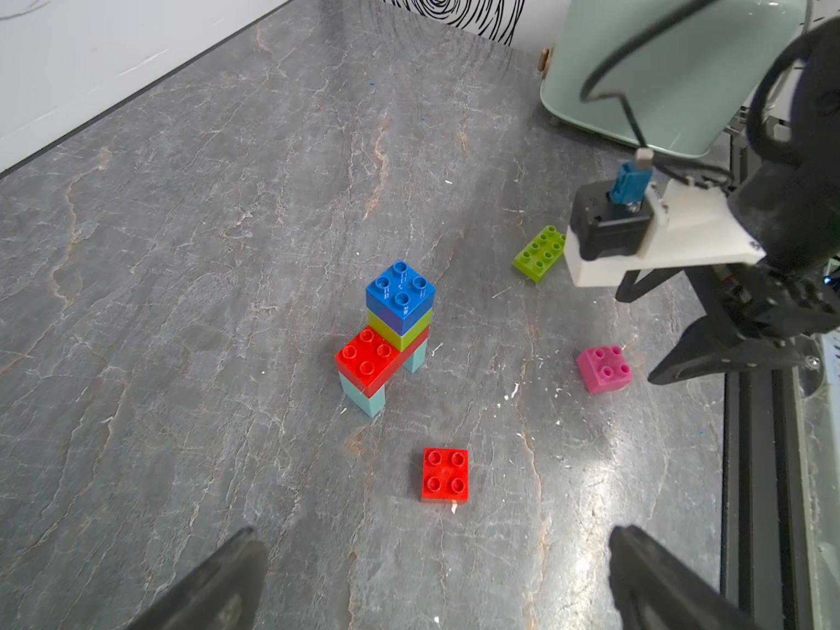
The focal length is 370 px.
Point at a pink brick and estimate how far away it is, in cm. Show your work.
Pixel: (603, 369)
Edges: (582, 377), (625, 360)
Apparent size = sqrt((625 - 582)^2 + (377 - 360)^2) = 46 px
Physical size: about 3.8 cm
Depth = focal length * physical size / apparent size = 370 * 3.8 / 46 = 30.6 cm
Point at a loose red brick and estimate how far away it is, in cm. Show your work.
Pixel: (444, 474)
Edges: (422, 474), (468, 476)
Apparent size = sqrt((468 - 422)^2 + (476 - 474)^2) = 46 px
Physical size: about 3.2 cm
Depth = focal length * physical size / apparent size = 370 * 3.2 / 46 = 25.7 cm
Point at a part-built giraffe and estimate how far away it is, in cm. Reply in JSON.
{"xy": [389, 337], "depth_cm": 24.6}
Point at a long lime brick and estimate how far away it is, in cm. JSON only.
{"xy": [539, 252], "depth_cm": 37.7}
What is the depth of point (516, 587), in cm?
24.3
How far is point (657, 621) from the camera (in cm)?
7.7
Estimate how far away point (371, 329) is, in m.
0.26
